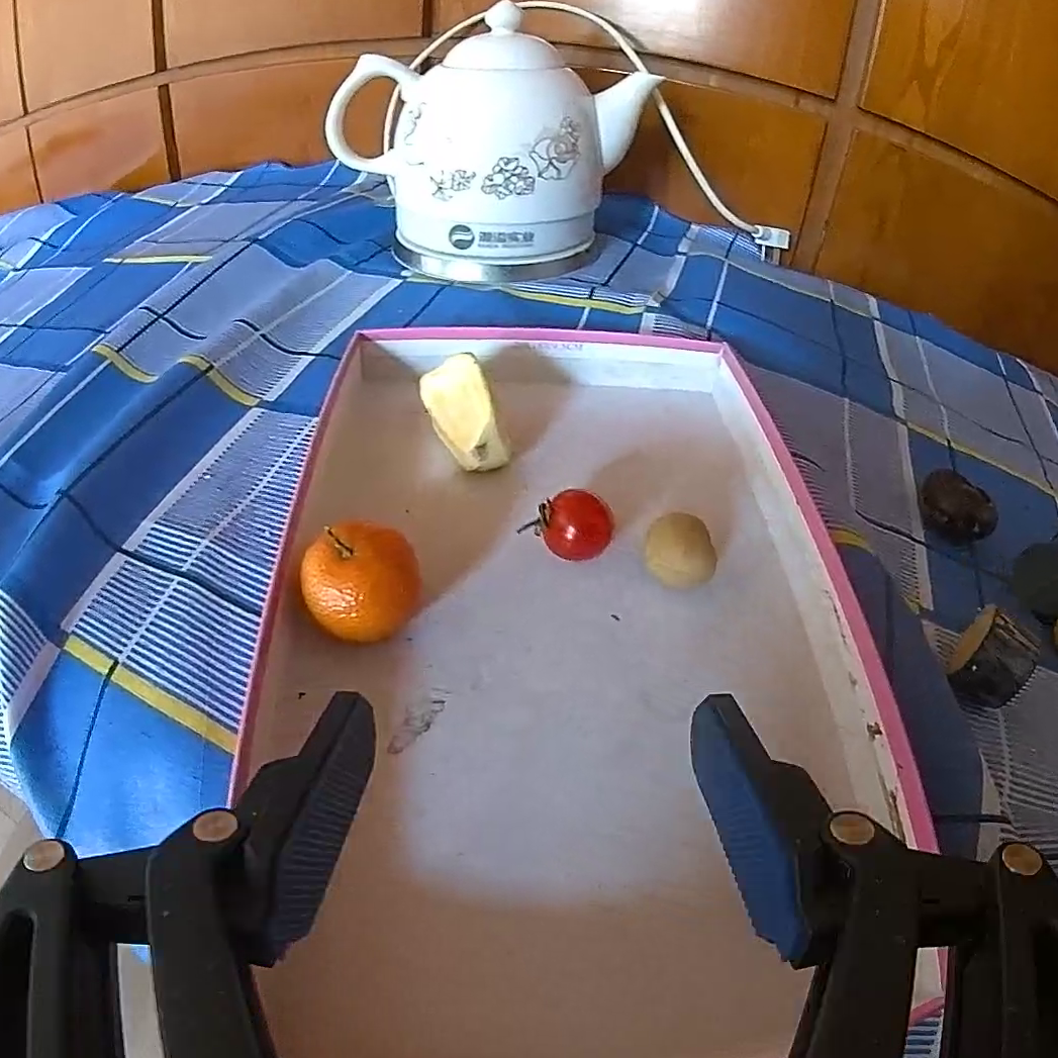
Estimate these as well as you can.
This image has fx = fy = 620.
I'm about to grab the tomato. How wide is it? That'd be about 27 mm.
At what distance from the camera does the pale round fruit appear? Close to 210 mm.
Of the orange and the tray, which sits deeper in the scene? That's the tray.
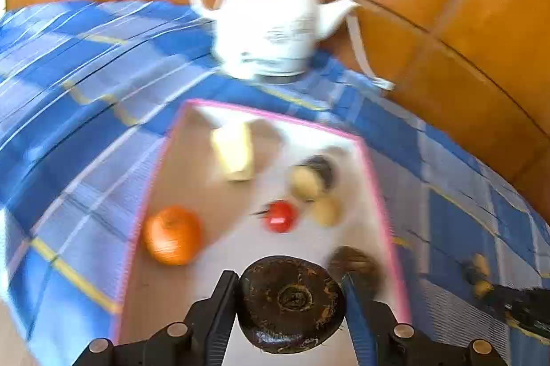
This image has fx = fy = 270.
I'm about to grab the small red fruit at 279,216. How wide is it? That'd be about 25 mm.
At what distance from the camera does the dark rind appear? Close to 230 mm.
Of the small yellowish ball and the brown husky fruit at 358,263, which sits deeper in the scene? That's the small yellowish ball.
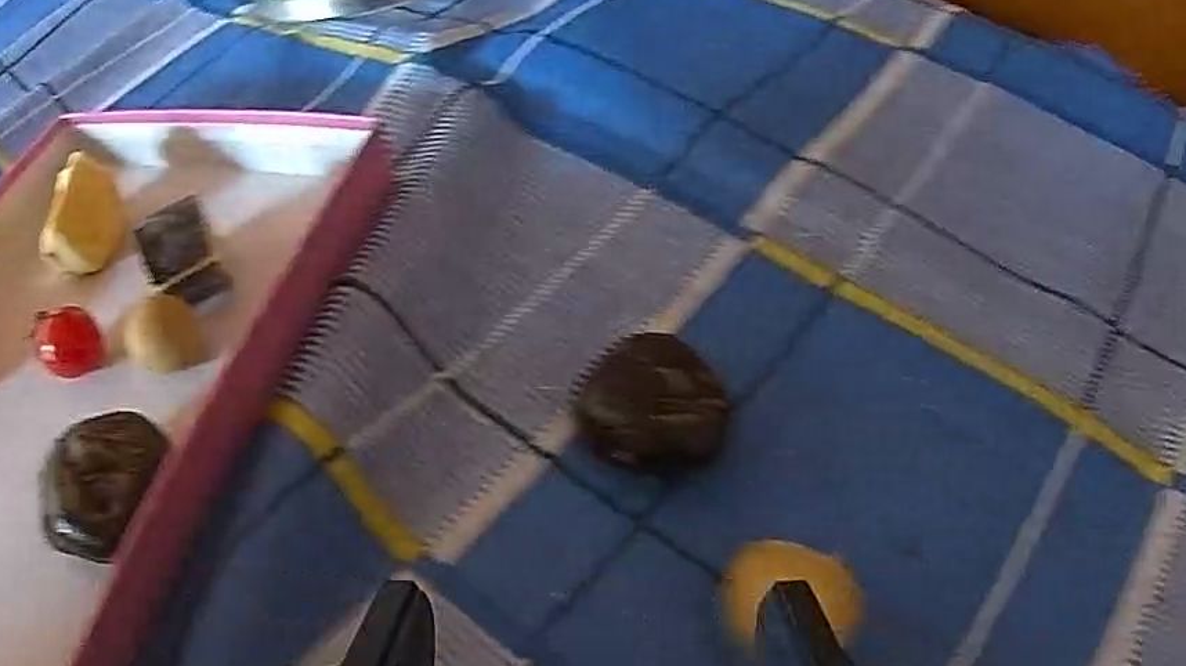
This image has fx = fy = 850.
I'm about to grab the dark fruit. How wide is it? That'd be about 44 mm.
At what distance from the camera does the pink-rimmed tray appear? Close to 252 mm.
